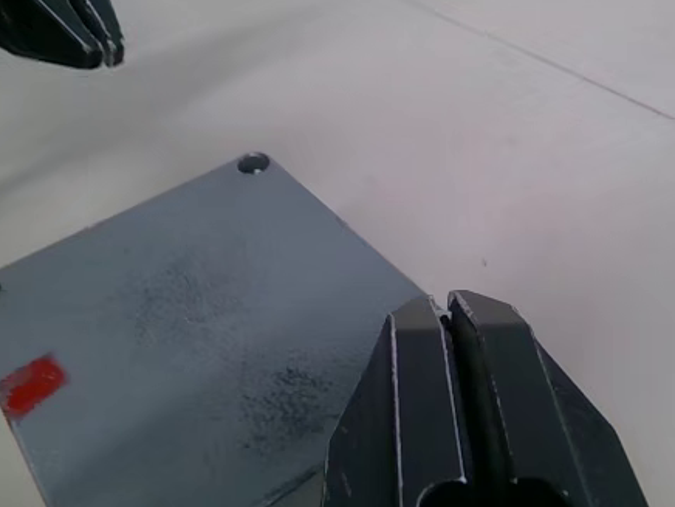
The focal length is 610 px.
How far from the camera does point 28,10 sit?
0.121 m

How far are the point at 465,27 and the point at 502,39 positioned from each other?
0.023 metres

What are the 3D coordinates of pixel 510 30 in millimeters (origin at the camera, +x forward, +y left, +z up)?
(319, -91, 117)

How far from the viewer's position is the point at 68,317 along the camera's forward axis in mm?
115

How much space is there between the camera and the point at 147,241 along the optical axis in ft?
0.423

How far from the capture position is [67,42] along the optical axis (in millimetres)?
121

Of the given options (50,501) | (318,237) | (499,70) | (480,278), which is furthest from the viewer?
(499,70)

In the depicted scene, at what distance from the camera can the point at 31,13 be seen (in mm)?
122

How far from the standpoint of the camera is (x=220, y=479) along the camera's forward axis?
0.090 m

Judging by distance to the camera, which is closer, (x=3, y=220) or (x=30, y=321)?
(x=30, y=321)

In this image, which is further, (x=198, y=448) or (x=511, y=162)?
(x=511, y=162)

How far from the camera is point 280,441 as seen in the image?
94 millimetres

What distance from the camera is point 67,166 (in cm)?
24.6

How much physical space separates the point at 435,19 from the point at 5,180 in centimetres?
22.4

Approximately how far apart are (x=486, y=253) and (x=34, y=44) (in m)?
0.137

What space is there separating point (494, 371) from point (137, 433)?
0.195 ft

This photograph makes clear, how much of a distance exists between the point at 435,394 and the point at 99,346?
67mm

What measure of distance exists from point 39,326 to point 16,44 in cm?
5.7

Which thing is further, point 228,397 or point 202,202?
point 202,202

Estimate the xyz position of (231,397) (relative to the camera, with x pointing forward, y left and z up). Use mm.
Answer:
(101, 17, -24)

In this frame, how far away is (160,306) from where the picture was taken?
0.380 feet

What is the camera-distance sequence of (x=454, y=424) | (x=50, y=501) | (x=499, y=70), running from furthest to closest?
(x=499, y=70), (x=50, y=501), (x=454, y=424)

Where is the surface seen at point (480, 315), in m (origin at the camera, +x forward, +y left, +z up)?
(0.088, -0.021, -0.009)
